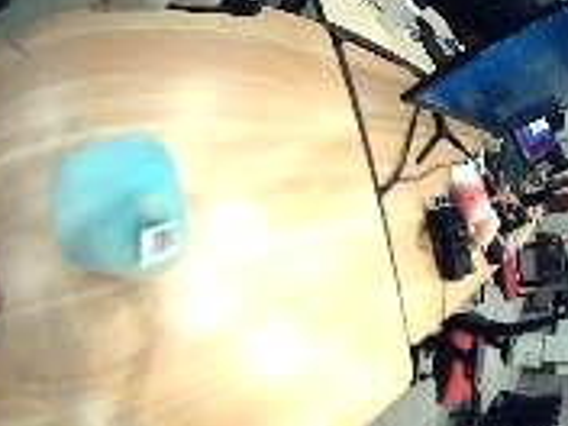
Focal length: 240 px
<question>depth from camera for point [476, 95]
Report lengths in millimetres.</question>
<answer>About 379 millimetres.</answer>
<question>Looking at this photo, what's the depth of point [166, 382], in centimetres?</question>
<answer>About 20.8 centimetres from the camera.</answer>
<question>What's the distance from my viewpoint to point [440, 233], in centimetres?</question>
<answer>Depth: 49.8 centimetres.</answer>
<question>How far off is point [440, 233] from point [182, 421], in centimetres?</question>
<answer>About 60.8 centimetres apart.</answer>
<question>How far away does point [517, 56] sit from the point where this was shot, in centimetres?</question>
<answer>23.7 centimetres from the camera.</answer>
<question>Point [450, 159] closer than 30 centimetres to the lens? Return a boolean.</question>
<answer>false</answer>
